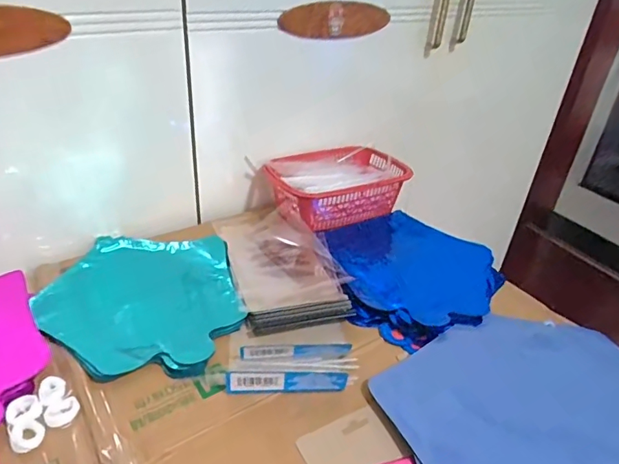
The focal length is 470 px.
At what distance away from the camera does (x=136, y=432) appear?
0.41 meters

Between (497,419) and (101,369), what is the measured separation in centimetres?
38.4

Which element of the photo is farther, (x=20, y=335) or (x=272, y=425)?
(x=20, y=335)

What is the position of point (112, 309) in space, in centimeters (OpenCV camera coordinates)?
(-22.2, 8.8, 53.0)

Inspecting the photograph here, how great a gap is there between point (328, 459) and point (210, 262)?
293 mm

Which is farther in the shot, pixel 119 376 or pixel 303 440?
pixel 119 376

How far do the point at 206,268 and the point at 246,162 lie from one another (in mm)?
223

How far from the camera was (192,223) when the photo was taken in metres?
0.73

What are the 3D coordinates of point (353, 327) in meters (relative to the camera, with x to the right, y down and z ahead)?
(0.050, 0.110, 0.540)

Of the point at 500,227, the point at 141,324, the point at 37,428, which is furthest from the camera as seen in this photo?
the point at 500,227

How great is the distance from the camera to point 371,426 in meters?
0.43

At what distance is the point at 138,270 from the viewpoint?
58.4 cm

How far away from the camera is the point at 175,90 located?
2.057ft

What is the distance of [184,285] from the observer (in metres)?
0.57

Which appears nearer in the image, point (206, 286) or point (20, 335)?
point (20, 335)

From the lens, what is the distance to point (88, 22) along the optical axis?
21.76 inches

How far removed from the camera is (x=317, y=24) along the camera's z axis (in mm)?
692

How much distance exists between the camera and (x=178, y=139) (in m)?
0.66

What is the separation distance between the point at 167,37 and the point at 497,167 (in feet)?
2.32

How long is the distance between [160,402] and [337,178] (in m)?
0.45

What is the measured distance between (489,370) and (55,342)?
1.478ft

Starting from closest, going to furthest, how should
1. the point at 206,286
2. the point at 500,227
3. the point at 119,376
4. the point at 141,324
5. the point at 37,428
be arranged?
the point at 37,428
the point at 119,376
the point at 141,324
the point at 206,286
the point at 500,227

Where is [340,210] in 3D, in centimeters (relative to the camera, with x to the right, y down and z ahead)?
(4.6, -3.2, 70.0)
